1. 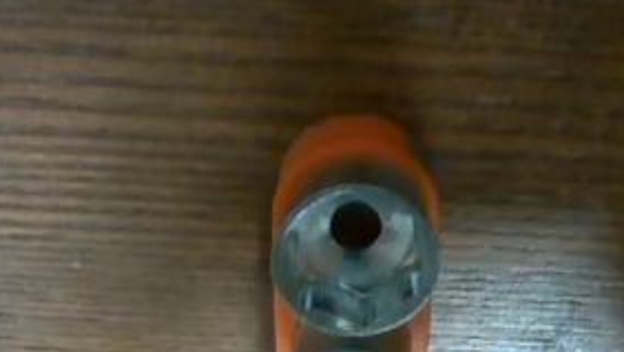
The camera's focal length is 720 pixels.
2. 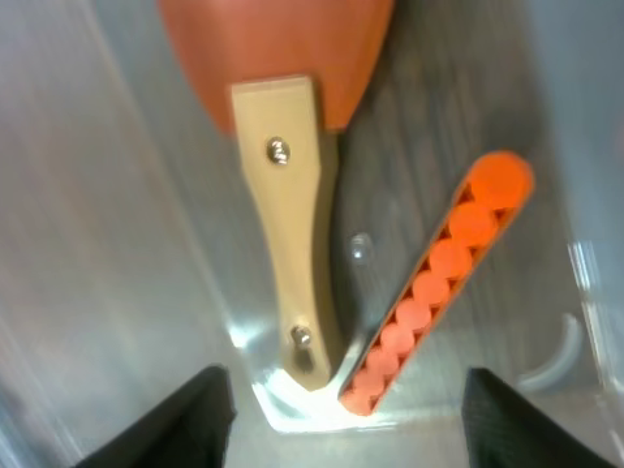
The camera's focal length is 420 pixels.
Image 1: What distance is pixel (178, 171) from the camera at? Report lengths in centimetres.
About 8.9 cm.
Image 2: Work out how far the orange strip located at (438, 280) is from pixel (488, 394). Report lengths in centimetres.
It comes to 7.2 cm.
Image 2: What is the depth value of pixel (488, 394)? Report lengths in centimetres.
The depth is 7.6 cm.
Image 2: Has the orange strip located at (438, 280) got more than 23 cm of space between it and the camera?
no
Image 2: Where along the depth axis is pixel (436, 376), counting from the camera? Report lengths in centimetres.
About 18.6 cm.
